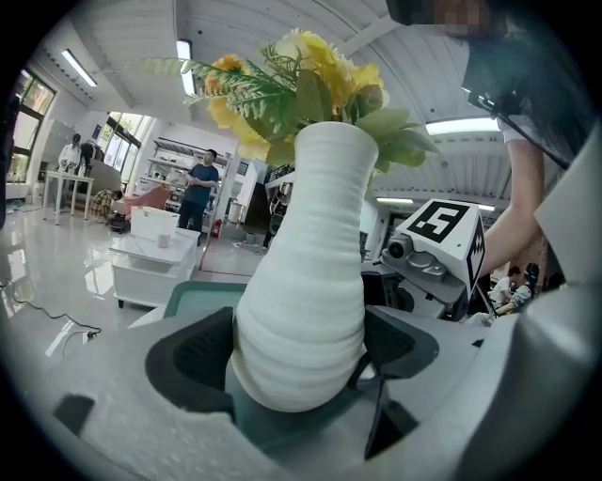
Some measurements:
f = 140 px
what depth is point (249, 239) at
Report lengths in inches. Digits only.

149.6

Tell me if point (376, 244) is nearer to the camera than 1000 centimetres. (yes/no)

Yes.

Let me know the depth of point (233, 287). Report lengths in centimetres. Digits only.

24.0

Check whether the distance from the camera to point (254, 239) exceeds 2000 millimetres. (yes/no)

Yes.

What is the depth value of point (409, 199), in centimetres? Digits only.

334.2

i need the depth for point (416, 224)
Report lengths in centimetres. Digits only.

14.1

